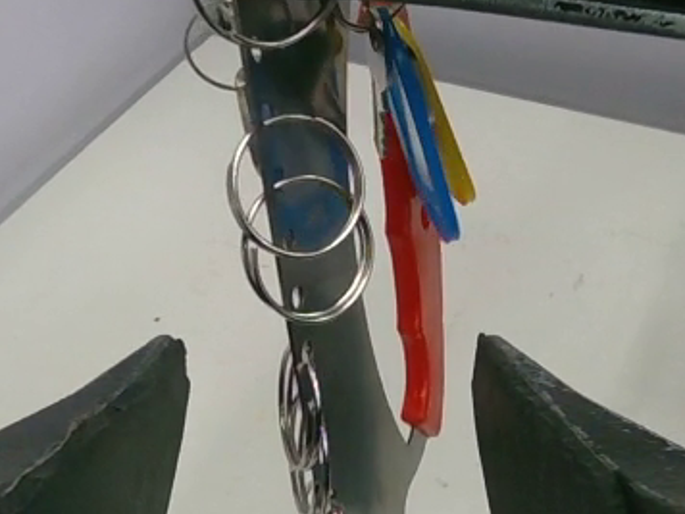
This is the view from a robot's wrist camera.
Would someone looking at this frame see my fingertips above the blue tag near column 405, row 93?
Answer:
no
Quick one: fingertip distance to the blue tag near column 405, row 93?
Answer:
around 5.3 cm
